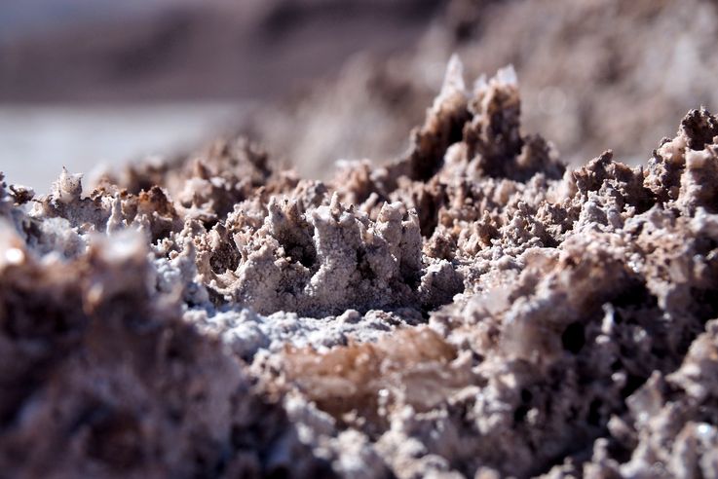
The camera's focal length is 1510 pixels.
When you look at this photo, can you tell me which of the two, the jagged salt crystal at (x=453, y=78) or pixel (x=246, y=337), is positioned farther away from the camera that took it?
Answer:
the jagged salt crystal at (x=453, y=78)
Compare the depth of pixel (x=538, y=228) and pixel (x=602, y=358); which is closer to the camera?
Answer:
pixel (x=602, y=358)
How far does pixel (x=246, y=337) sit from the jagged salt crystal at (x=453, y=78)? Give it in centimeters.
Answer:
roughly 16.2 centimeters
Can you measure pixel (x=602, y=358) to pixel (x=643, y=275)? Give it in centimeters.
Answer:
roughly 2.1 centimeters
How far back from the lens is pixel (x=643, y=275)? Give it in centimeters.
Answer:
roughly 30.8 centimeters
